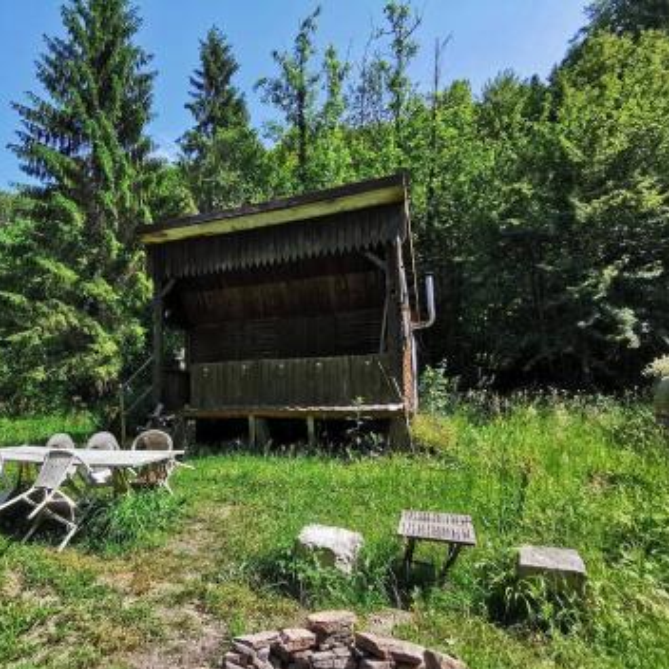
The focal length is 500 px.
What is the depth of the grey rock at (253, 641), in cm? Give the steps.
Edges: (233, 642), (279, 633)
Real span ≈ 30.9 cm
Span in pixels = √((279 - 233)² + (642 - 633)²) = 47 px
Depth = focal length × real span / span in pixels = 500 × 30.9 / 47 = 328.7 cm
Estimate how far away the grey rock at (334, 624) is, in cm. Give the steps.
Edges: (306, 622), (357, 622)
Real span ≈ 33.5 cm
Span in pixels = 357 - 306 = 51 px
Depth = focal length × real span / span in pixels = 500 × 33.5 / 51 = 328.4 cm
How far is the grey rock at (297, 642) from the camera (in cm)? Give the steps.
Edges: (277, 640), (316, 640)
Real span ≈ 25.4 cm
Span in pixels = 316 - 277 = 39 px
Depth = focal length × real span / span in pixels = 500 × 25.4 / 39 = 325.6 cm
